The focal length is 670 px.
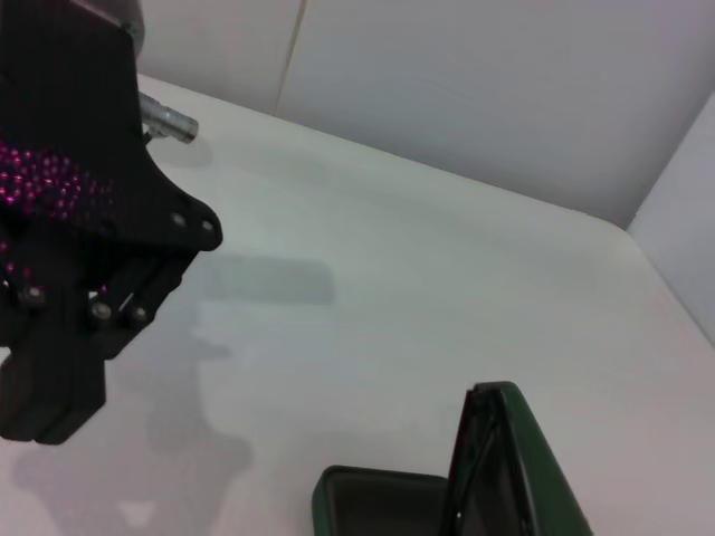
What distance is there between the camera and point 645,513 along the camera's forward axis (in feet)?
1.312

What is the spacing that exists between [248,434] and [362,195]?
31.4cm

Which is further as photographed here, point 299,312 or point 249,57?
point 249,57

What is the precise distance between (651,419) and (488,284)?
15.8 cm

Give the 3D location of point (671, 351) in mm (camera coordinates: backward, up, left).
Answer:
(-591, -71, -266)

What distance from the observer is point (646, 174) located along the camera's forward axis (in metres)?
0.819

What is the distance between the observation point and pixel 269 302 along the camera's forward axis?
433 mm

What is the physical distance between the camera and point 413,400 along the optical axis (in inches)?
16.09

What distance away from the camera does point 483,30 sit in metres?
0.686

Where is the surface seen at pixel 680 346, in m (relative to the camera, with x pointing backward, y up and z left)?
(-0.605, -0.068, -0.280)

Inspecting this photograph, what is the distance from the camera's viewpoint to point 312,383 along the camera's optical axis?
387 mm

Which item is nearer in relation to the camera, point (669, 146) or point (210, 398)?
point (210, 398)

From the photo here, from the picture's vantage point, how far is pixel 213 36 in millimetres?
655

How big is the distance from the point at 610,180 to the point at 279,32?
42.6 cm

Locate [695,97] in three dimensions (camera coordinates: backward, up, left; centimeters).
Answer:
(-76.3, 19.3, -36.9)

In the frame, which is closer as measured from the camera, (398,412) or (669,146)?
(398,412)

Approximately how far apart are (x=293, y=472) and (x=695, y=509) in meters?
0.261

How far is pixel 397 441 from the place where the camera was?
37.6 cm

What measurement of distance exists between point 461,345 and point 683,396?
0.634 ft

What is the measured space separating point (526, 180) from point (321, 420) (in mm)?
520

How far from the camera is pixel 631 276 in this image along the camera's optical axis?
2.292 feet
